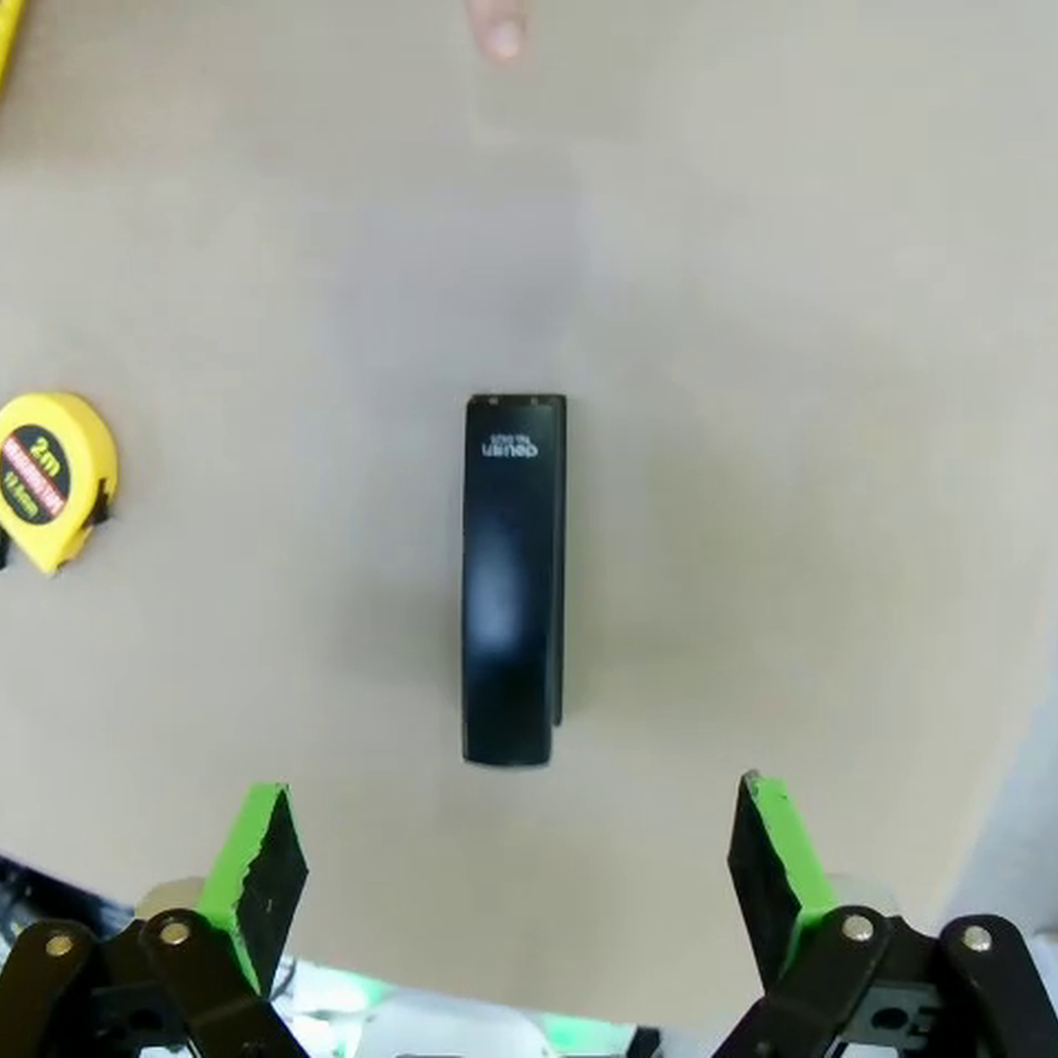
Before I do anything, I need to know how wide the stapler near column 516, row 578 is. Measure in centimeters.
Best guess: 3.0 centimeters.
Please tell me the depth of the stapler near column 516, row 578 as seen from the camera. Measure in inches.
Roughly 9.4 inches.
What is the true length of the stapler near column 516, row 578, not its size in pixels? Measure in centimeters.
Looks like 11.4 centimeters.
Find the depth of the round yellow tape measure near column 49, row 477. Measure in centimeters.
Its depth is about 26.9 centimeters.
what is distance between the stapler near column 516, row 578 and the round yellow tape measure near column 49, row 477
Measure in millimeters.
I'd say 183 millimeters.
